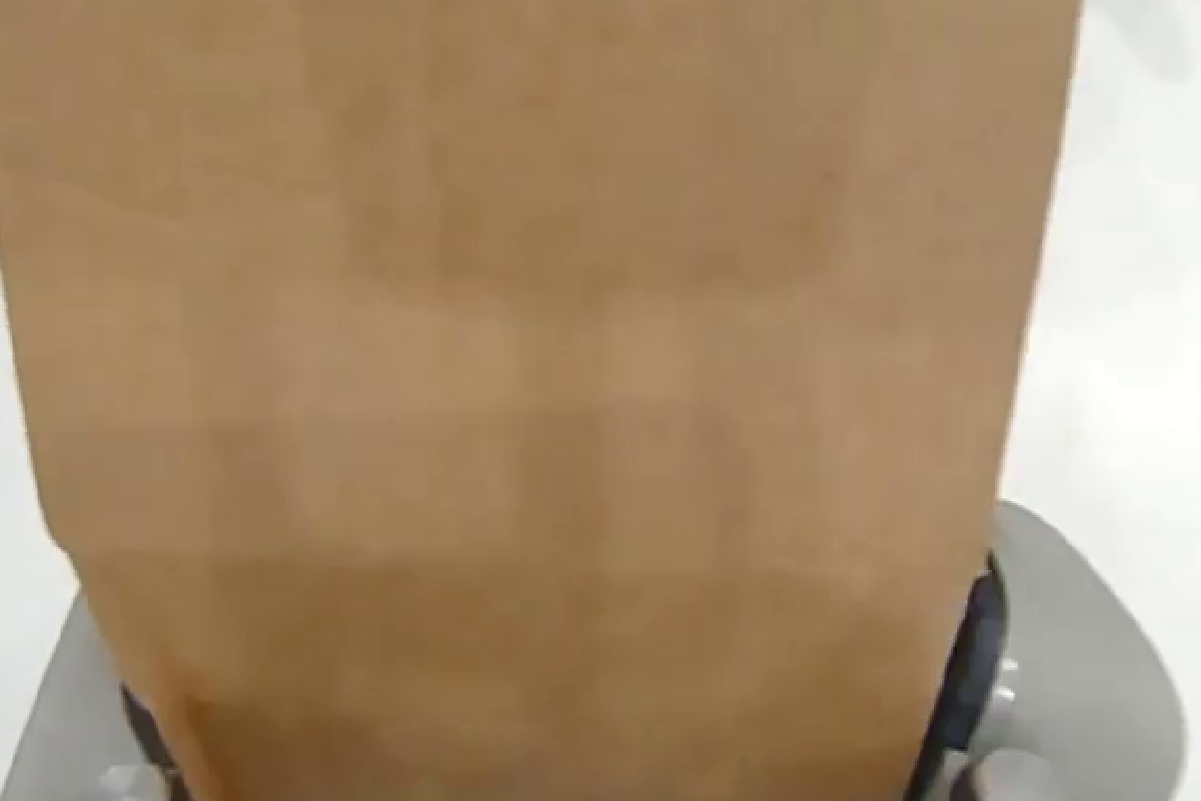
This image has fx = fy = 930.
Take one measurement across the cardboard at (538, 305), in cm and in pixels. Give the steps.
Real size ≈ 8.1 cm
Edge pixels: (8, 305), (1027, 305)
Size in pixels = 1027 - 8 = 1019 px
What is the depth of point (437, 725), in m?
0.09
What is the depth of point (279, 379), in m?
0.08
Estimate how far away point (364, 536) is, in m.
0.08
